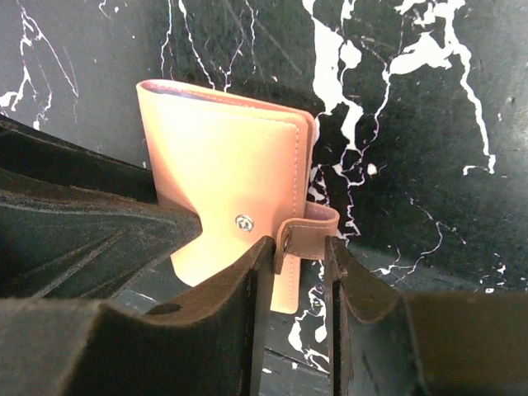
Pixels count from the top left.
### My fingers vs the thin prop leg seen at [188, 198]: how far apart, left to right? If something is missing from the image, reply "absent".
absent

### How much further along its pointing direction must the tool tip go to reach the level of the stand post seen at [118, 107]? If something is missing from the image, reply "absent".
absent

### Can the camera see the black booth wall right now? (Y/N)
N.

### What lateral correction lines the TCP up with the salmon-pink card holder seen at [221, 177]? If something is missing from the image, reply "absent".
Left 1.2 in.

